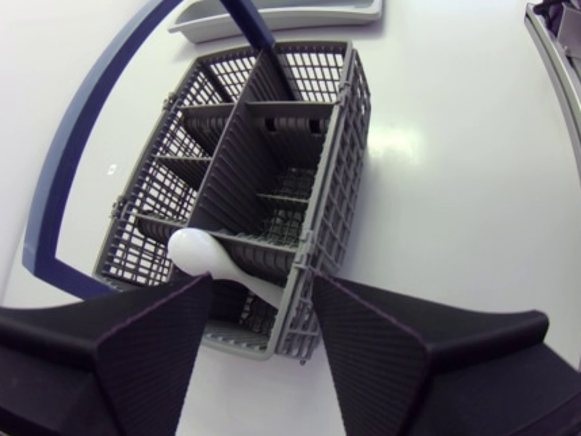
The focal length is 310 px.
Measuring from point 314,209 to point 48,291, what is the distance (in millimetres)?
468

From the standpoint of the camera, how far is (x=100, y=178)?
0.42 metres

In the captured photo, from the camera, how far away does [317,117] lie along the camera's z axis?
8.11 inches

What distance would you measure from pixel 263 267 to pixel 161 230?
83 millimetres

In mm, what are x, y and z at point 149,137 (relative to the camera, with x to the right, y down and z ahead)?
(-113, -65, 222)

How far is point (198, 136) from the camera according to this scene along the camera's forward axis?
262 mm

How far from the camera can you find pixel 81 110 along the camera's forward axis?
9.3cm

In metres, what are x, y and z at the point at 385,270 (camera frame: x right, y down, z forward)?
(0.080, 0.044, 0.248)

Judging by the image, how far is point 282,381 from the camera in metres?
0.24

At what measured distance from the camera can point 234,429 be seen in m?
0.23

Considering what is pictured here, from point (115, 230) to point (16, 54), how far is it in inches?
23.09

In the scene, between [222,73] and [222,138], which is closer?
[222,138]

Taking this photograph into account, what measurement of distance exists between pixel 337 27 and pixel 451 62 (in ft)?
0.57

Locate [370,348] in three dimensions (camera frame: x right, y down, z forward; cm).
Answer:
(1.7, 2.7, 5.8)

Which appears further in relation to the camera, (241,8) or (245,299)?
(245,299)

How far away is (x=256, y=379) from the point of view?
244 mm

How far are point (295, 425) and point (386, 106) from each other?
0.32 m

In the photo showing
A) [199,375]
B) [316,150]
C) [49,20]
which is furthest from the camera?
[49,20]

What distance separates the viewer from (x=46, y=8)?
40.4cm

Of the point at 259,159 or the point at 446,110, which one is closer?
the point at 259,159

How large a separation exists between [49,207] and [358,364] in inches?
4.46

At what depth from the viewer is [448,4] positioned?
0.34 m

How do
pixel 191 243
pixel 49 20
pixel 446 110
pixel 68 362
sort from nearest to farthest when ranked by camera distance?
pixel 68 362 → pixel 191 243 → pixel 446 110 → pixel 49 20
